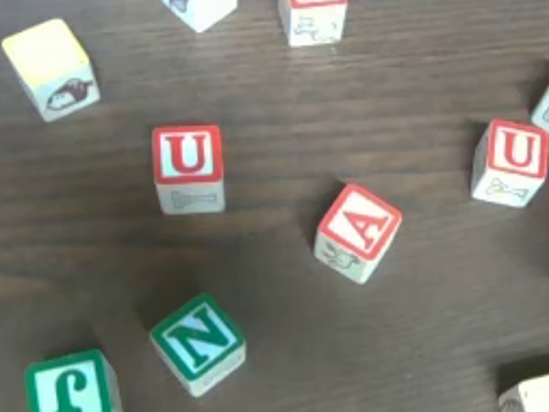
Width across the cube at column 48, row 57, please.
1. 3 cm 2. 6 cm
1

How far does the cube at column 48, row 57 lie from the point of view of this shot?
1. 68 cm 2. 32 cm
2

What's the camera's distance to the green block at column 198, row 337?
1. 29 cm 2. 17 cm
1

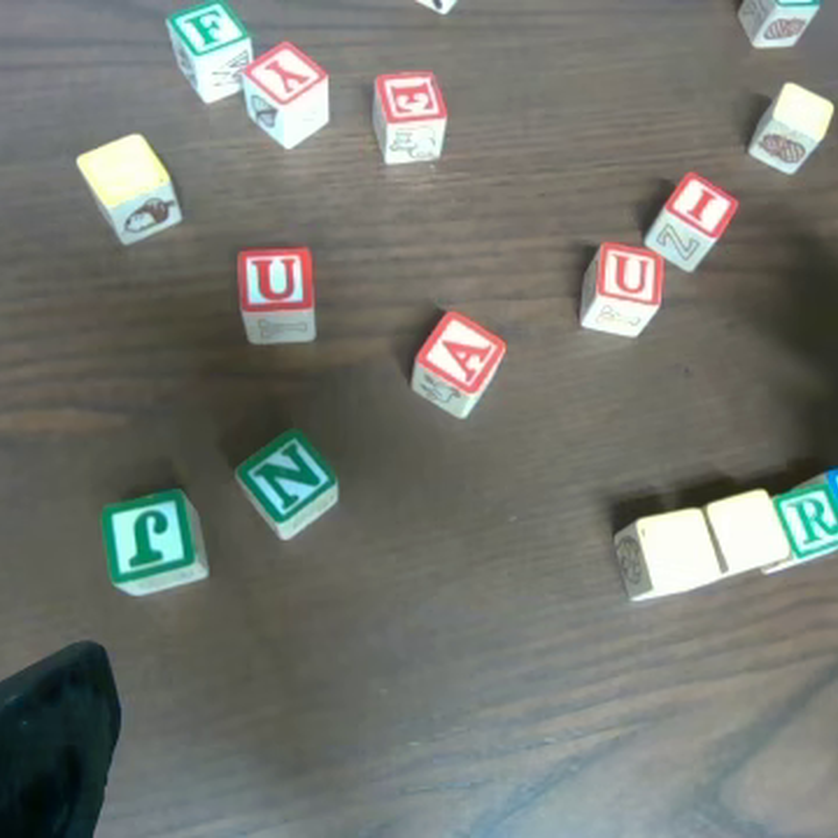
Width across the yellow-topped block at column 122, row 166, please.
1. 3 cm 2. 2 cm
1

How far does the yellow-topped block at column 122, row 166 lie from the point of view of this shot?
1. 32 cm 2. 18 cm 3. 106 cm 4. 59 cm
1

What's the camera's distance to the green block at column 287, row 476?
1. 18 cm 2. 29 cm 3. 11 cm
2

